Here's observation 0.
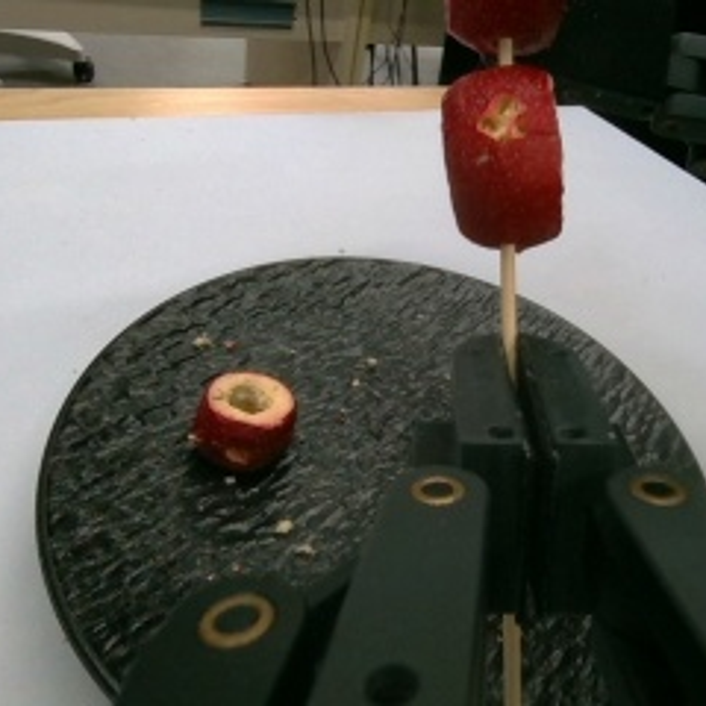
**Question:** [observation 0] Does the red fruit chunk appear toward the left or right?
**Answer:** right

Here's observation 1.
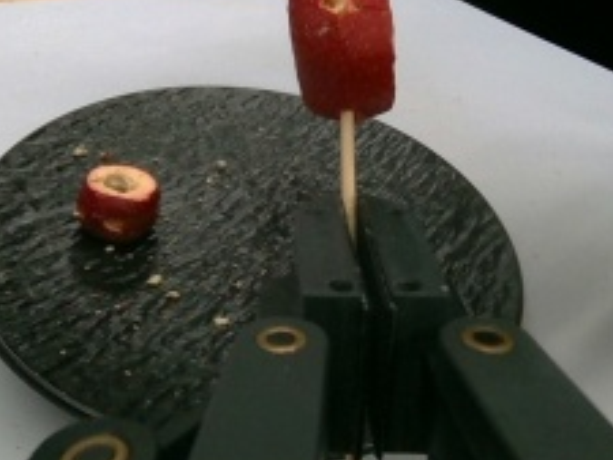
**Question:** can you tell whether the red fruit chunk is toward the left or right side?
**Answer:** left

